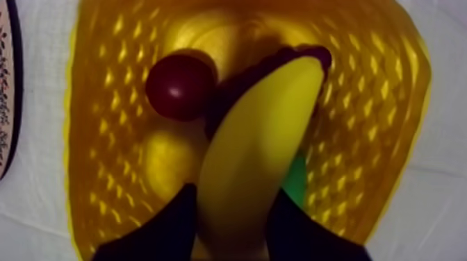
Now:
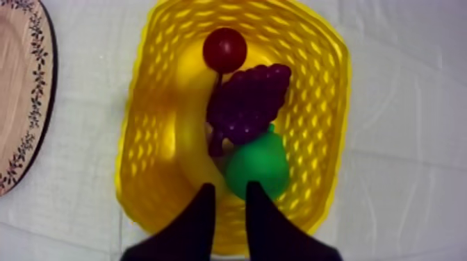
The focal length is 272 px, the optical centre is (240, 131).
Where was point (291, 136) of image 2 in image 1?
[320, 151]
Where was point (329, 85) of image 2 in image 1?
[388, 105]
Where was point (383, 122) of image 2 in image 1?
[439, 130]
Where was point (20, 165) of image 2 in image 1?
[0, 163]
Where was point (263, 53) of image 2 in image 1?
[294, 25]
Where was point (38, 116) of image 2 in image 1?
[7, 111]
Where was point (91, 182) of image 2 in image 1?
hidden
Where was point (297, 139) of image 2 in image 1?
[326, 159]
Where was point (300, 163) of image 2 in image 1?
[325, 194]
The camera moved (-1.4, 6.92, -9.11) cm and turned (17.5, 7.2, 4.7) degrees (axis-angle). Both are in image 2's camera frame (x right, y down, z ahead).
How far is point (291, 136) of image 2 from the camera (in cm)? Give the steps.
Same point in image 1: (320, 151)
Lens distortion: small
Corrected for the turn = (320, 151) rotated by (-17.5, -7.2, -4.7) degrees = (293, 232)
Shift in y = 232 − 136 = 96 px
Pixels from centre = 232 − 131 = 101 px
Depth = (focal length × move down − pixels from centre × move ahead) ÷ shift = (272 × 6.92 − 101 × (-9.11)) ÷ 96 = (1882.24 − (-920.11)) ÷ 96 = 2802.35 ÷ 96 = 29.2 cm
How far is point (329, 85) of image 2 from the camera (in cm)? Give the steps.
Same point in image 1: (388, 105)
Lens distortion: too large to triangulate
Depth ≈ 24.9 cm
